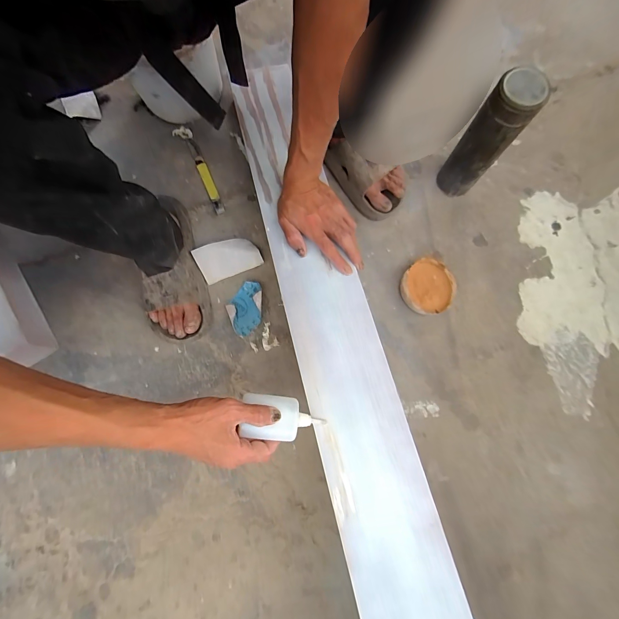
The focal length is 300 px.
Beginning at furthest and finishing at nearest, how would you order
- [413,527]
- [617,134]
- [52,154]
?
[617,134]
[413,527]
[52,154]

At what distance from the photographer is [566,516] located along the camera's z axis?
49.1 cm

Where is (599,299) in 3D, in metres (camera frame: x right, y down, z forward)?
(0.534, -0.019, 0.561)

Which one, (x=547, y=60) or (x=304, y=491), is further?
(x=547, y=60)

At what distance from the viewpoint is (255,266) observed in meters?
0.575

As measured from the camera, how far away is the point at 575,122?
2.020 ft

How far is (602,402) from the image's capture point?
517 mm

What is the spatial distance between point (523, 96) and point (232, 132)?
1.625 feet

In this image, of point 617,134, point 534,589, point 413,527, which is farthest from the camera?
point 617,134

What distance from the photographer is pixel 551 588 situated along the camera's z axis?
0.472 m

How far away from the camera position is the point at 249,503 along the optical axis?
0.509 meters

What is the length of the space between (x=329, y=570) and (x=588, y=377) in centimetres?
54.3

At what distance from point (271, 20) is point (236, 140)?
32.8cm

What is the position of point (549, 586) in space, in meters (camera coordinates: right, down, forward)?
(0.373, 0.430, 0.473)

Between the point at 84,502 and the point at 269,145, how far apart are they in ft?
2.250

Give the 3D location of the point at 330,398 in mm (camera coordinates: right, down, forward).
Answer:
(28, 117, 402)

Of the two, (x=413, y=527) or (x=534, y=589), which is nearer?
(x=413, y=527)

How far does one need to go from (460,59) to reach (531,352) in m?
0.735

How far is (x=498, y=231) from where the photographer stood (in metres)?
0.589

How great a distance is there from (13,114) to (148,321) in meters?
0.382

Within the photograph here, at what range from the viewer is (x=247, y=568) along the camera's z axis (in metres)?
0.492

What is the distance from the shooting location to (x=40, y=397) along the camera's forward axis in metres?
0.248
